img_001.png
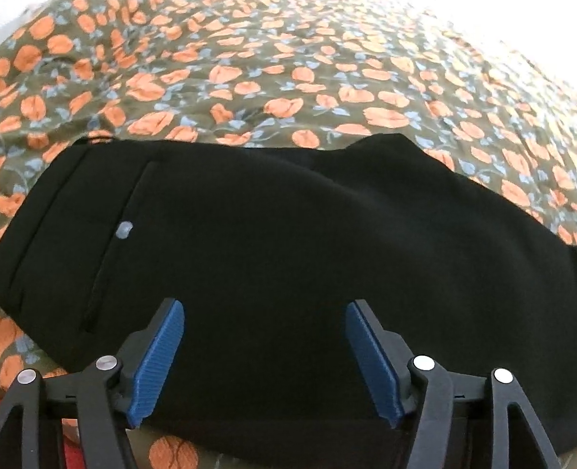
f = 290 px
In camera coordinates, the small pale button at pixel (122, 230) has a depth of 15 cm.
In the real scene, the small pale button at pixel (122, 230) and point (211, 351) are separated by 9 cm, point to point.
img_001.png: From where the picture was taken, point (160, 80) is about 34 cm away.
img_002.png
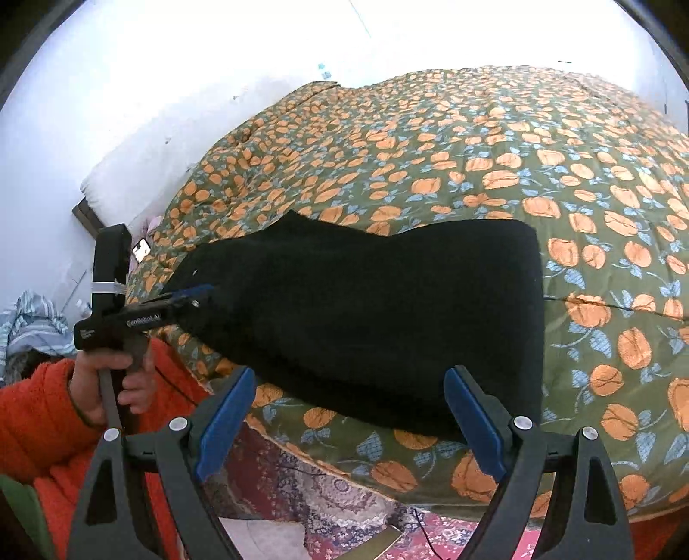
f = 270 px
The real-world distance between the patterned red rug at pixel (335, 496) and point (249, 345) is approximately 51 cm.
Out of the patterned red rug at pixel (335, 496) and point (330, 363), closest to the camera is point (330, 363).
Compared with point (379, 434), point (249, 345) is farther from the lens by 12 cm.
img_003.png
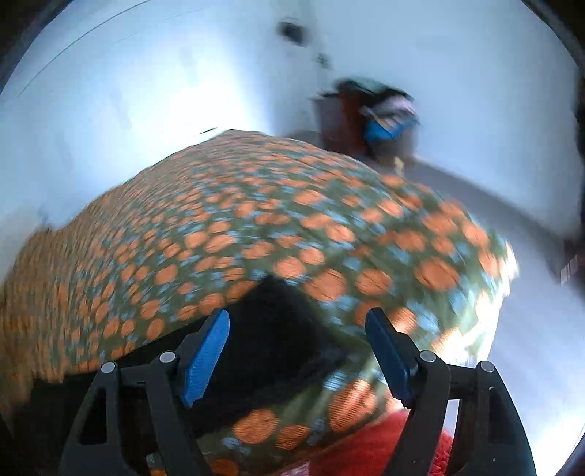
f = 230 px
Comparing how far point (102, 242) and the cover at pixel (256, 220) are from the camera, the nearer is the cover at pixel (256, 220).
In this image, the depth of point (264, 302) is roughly 24 cm.
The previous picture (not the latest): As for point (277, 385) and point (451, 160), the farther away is point (451, 160).
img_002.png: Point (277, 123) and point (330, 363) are 117 cm apart.
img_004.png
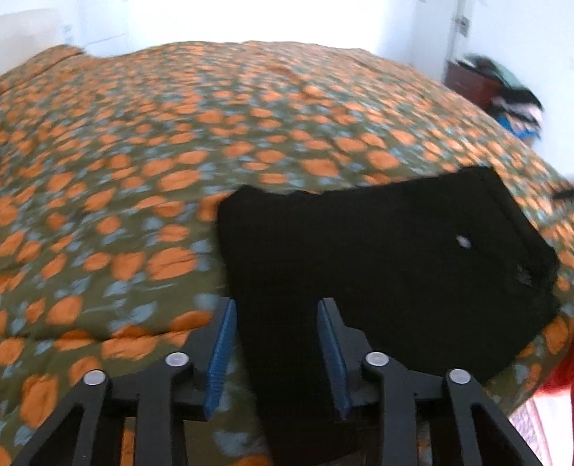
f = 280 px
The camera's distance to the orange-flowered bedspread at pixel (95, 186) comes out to 33 cm.
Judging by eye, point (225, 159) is 38 cm from the camera.
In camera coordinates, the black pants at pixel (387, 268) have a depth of 21 cm.
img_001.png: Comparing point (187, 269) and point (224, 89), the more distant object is point (224, 89).
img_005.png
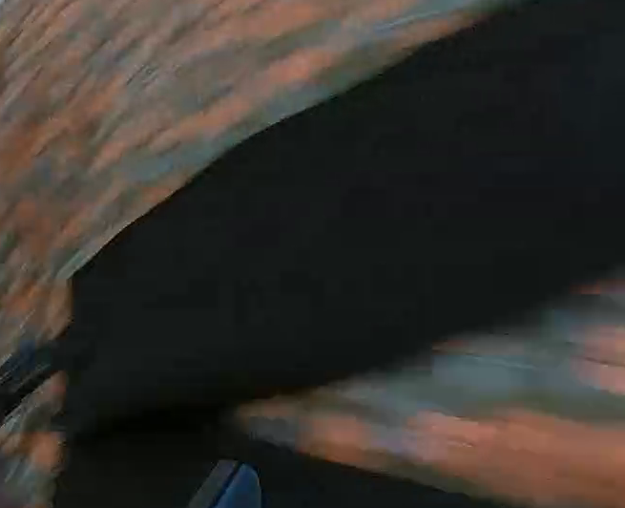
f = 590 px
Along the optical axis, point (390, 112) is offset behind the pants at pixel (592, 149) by 10 cm.
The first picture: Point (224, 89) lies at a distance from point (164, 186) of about 22 cm.
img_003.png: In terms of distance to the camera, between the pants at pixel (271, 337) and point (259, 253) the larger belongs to point (259, 253).
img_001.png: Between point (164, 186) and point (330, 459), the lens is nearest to point (330, 459).
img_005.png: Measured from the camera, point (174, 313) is 38 cm away.
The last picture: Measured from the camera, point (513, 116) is 23 cm away.
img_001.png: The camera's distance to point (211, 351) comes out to 14 cm.
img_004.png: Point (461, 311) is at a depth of 18 cm.
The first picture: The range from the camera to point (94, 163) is 18 cm.
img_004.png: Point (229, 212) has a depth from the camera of 26 cm.
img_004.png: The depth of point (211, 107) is 53 cm.
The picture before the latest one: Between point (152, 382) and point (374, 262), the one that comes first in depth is point (152, 382).
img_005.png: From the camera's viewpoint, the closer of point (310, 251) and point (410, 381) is point (410, 381).
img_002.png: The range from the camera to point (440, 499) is 12 cm.
